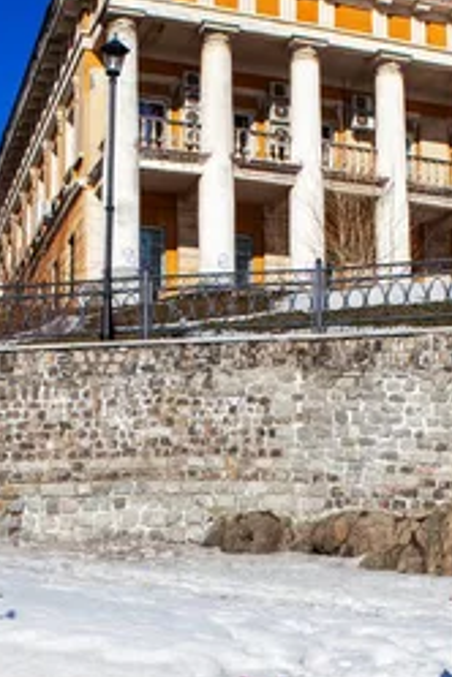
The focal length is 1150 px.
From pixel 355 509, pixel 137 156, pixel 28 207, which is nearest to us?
pixel 355 509

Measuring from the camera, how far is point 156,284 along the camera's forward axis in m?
16.2

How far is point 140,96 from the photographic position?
102ft

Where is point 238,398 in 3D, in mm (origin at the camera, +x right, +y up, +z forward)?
(162, -780, 14831)

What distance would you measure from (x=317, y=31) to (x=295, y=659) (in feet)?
84.6

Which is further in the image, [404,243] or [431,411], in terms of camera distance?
[404,243]

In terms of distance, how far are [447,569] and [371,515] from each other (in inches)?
60.6

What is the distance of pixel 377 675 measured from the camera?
232 inches

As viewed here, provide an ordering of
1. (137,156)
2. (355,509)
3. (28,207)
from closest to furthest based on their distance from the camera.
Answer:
1. (355,509)
2. (137,156)
3. (28,207)

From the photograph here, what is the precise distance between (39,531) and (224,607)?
719 centimetres

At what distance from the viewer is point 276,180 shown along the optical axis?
96.0 feet

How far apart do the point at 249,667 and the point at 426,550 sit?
22.9ft

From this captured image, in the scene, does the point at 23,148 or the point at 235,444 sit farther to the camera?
the point at 23,148

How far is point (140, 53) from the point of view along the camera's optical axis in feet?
101

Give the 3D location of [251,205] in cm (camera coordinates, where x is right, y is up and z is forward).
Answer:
(72, 355, 3154)

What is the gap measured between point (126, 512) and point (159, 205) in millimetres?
16896

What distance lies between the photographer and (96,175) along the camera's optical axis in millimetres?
28316

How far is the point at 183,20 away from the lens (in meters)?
28.9

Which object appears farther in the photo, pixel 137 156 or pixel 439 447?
pixel 137 156

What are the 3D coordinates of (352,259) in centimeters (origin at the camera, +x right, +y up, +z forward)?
(287, 176, 2614)

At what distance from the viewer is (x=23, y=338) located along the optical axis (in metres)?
16.4

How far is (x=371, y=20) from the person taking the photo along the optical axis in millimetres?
31149

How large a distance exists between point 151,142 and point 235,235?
337cm
